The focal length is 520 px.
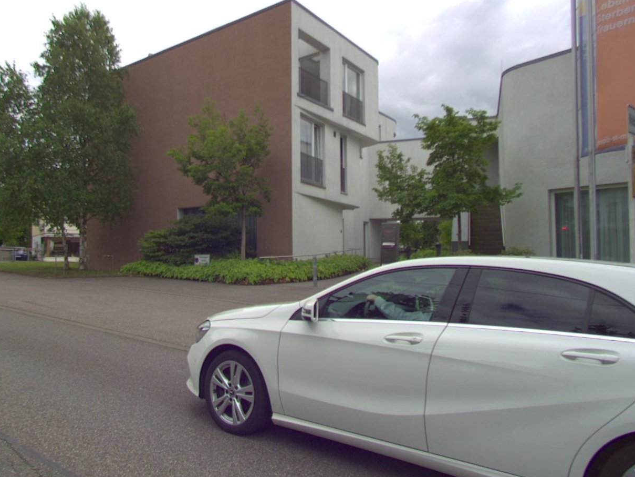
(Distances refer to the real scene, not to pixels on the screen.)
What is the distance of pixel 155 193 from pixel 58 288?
8588 mm

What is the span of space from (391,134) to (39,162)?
23.8 metres

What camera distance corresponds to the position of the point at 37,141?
1847cm

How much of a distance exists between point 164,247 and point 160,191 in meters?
3.86

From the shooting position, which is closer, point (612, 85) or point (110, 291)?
point (612, 85)

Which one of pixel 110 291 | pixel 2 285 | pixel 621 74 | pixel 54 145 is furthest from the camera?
pixel 54 145

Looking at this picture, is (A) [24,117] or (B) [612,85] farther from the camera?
(A) [24,117]

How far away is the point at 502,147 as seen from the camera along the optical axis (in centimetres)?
2163

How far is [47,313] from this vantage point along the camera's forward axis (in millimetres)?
10565

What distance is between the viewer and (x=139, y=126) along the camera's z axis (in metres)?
24.3

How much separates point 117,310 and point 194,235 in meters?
7.83

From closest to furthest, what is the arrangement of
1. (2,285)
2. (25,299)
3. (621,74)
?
(621,74)
(25,299)
(2,285)

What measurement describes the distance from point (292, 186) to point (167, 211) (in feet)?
23.2

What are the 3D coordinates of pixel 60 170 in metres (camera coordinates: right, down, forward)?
(-11.04, -2.84, 21.25)

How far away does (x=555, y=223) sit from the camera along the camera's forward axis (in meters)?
17.9

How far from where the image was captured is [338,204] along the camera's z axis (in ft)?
75.1

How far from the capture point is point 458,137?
54.2 feet

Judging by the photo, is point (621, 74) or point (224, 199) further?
point (224, 199)

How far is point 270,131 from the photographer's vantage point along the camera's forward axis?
19.6 m

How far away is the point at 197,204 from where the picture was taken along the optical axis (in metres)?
21.8

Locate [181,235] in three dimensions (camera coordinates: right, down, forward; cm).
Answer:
(-499, -10, 1885)

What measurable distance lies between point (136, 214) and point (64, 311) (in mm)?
13950

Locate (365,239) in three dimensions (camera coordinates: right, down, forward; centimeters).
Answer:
(293, 3, 3357)
